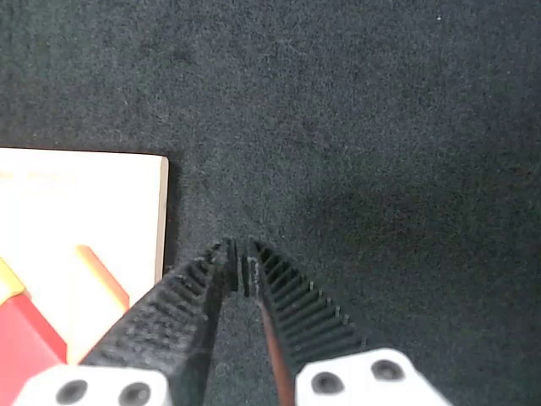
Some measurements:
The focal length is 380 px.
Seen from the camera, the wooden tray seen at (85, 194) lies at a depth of 0.163 meters.
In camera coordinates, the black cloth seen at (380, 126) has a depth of 0.153 meters.
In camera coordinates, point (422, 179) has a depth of 0.152 meters.
